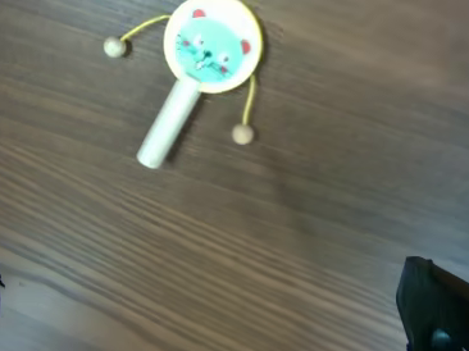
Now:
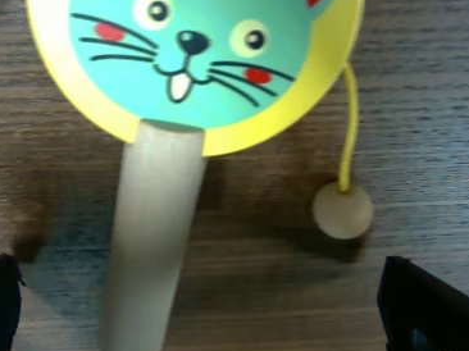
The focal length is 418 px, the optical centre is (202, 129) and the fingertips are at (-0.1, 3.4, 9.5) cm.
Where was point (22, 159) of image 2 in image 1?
[138, 76]
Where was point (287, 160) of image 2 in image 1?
[229, 110]
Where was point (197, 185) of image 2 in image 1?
[195, 100]
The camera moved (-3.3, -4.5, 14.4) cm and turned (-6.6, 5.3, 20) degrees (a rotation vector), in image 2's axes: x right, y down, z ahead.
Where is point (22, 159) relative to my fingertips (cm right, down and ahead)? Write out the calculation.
Match in image 1: (138, 76)
Lens distortion: small
With the camera's turn undone = (138, 76) rotated by (6.6, -5.3, -20) degrees = (73, 59)
Disparity in y = 59 − 159 = -100 px
Pixels from centre = 59 − 129 = -70 px
Depth = (focal length × move down − pixels from centre × move ahead) ÷ disparity = (418 × (-4.5) − (-70) × 14.4) ÷ (-100) = (-1881 − (-1008)) ÷ (-100) = -873 ÷ (-100) = 8.7 cm
Right of the camera = (x − centre x) × depth ÷ focal length = (22 − 202) × 8.7 ÷ 418 = -3.7 cm
Down from the camera = (y − centre y) × depth ÷ focal length = (159 − 129) × 8.7 ÷ 418 = 0.6 cm
From the fingertips = (right, down, depth) − fingertips = (-3.7, 0.6, 8.7) − (-0.1, 3.4, 9.5) = (-3.6, -2.8, -0.8) cm
Between the fingers? no
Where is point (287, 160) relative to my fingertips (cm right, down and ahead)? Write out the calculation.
Match in image 1: (229, 110)
Lens distortion: small
With the camera's turn undone = (229, 110) rotated by (6.6, -5.3, -20) degrees = (175, 61)
Disparity in x = 175 − 287 = -112 px
Pixels from centre = 175 − 202 = -27 px
Depth = (focal length × move right − pixels from centre × move ahead) ÷ disparity = (418 × (-3.3) − (-27) × 14.4) ÷ (-112) = (-1379.4 − (-388.8)) ÷ (-112) = -990.6 ÷ (-112) = 8.8 cm
Right of the camera = (x − centre x) × depth ÷ focal length = (287 − 202) × 8.8 ÷ 418 = 1.8 cm
Down from the camera = (y − centre y) × depth ÷ focal length = (160 − 129) × 8.8 ÷ 418 = 0.7 cm
From the fingertips = (right, down, depth) − fingertips = (1.8, 0.7, 8.8) − (-0.1, 3.4, 9.5) = (1.9, -2.7, -0.7) cm
Between the fingers? no
